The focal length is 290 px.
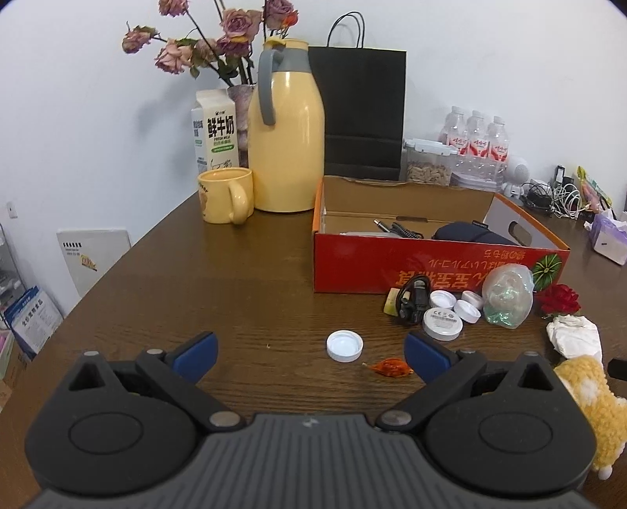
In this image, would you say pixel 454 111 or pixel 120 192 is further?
pixel 120 192

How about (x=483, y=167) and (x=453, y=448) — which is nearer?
(x=453, y=448)

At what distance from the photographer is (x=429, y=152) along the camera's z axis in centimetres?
55.1

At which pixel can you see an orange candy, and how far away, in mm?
[390,368], 212 mm

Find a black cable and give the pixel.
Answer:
(411, 299)

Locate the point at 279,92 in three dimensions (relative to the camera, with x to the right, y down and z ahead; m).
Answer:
(-0.052, -0.272, 0.417)

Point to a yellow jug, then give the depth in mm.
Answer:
(286,144), 456 mm

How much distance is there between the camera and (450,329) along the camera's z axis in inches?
9.78

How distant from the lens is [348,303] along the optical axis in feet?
0.979

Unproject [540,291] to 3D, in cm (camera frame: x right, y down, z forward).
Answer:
(29.7, 3.9, 29.3)

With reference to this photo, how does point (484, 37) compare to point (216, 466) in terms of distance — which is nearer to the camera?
point (216, 466)

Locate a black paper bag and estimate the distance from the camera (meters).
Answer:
(362, 114), 0.553 meters

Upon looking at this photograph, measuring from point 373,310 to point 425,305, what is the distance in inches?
2.11

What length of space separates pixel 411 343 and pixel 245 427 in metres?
0.095

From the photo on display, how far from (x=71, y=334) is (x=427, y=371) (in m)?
0.337

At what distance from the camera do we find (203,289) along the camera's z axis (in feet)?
1.044

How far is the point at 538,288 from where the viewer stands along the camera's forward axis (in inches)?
11.48

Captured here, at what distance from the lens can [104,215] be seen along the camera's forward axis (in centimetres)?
82.0

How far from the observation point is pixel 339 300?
0.304 m

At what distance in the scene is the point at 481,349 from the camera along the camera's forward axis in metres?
0.234

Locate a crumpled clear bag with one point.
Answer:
(507, 299)

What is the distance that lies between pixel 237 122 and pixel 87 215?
722 millimetres

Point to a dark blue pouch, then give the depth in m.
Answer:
(468, 233), 0.358 m
